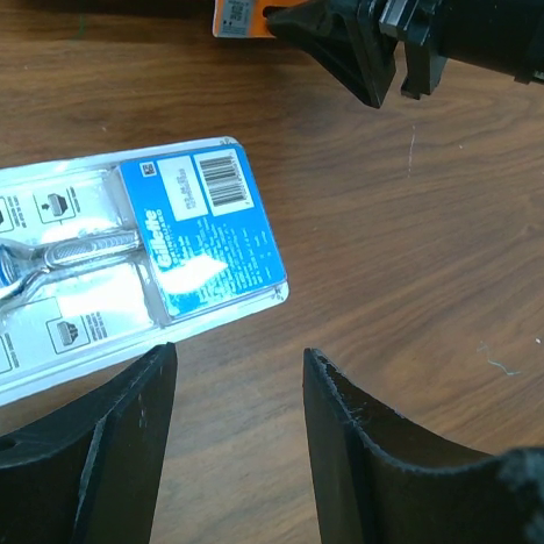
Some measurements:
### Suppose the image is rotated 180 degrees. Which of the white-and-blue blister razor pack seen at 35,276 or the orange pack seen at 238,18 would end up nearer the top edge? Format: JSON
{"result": "the white-and-blue blister razor pack"}

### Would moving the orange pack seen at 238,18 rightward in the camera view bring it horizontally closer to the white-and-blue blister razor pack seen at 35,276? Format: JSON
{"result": "no"}

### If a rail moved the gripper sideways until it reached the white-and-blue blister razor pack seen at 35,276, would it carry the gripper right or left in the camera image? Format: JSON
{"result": "left"}

